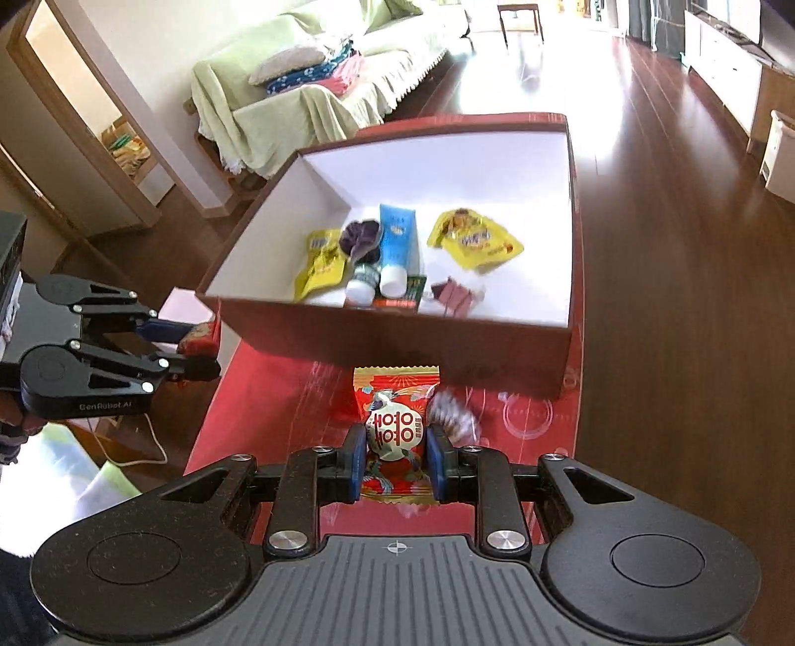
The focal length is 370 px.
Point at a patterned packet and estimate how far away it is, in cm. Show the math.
Pixel: (393, 398)
Edges: (396, 367), (396, 502)
Apparent span = 502 - 367 = 135 px
True span ≈ 5.5 cm
Distance = focal length · true span / apparent span = 370 · 5.5 / 135 = 15.1 cm
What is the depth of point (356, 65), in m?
1.491
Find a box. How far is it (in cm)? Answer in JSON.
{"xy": [512, 171], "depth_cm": 37.3}
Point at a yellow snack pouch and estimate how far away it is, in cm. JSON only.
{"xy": [473, 238], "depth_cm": 39.2}
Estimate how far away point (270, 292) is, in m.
0.439
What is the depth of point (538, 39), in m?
2.382
